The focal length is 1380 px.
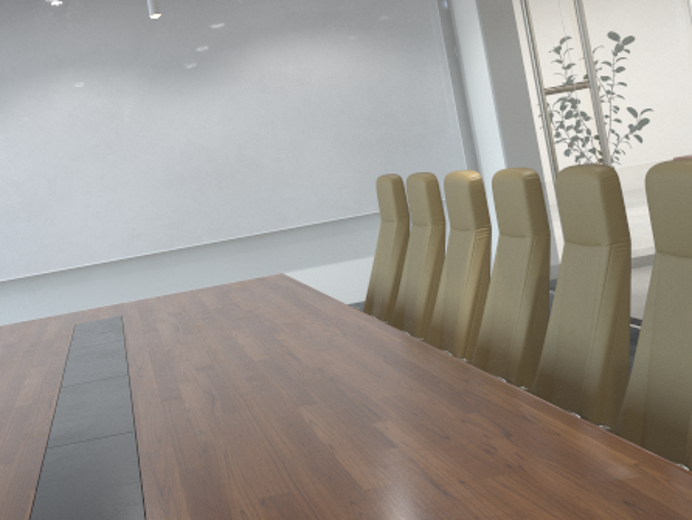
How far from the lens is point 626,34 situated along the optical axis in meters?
8.56

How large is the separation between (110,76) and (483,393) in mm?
8641

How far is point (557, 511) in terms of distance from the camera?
8.36 ft

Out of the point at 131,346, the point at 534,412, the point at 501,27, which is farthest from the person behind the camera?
the point at 501,27

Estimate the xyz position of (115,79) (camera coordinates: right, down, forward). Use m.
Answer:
(-2.01, -1.57, 11.82)

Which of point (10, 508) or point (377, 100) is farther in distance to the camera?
point (377, 100)

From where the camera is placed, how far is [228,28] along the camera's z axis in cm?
1197

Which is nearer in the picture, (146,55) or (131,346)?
(131,346)

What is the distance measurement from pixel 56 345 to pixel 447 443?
3.81 m

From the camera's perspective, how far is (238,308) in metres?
6.96

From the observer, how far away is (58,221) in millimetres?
11797

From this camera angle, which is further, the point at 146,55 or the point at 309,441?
the point at 146,55

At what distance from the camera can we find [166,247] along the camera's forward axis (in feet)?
39.3

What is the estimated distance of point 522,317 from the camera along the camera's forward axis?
5.23 metres

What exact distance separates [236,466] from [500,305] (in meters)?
2.38

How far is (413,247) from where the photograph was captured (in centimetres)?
712

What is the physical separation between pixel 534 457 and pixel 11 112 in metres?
9.46

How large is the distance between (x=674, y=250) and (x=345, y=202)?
836 cm

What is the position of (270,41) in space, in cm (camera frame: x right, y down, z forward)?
(-66, -193, 1203)

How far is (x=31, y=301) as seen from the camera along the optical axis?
39.3ft

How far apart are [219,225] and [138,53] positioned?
5.47 ft

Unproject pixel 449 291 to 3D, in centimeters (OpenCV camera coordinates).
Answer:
(46, 14, 633)

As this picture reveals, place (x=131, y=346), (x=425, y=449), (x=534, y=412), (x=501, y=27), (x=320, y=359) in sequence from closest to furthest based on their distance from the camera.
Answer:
1. (x=425, y=449)
2. (x=534, y=412)
3. (x=320, y=359)
4. (x=131, y=346)
5. (x=501, y=27)
